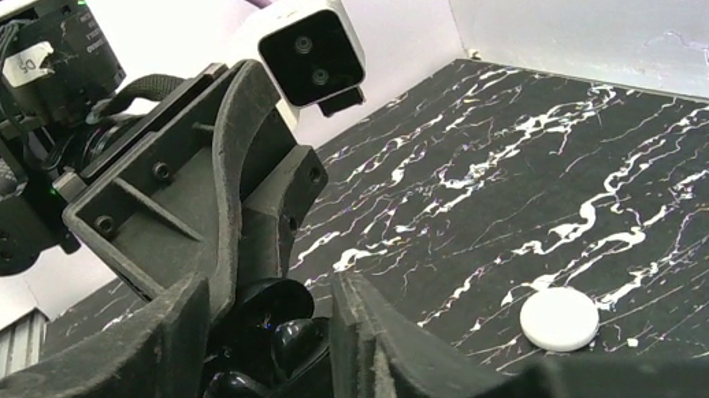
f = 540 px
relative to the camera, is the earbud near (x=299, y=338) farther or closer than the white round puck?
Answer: Closer
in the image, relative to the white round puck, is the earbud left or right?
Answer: Left
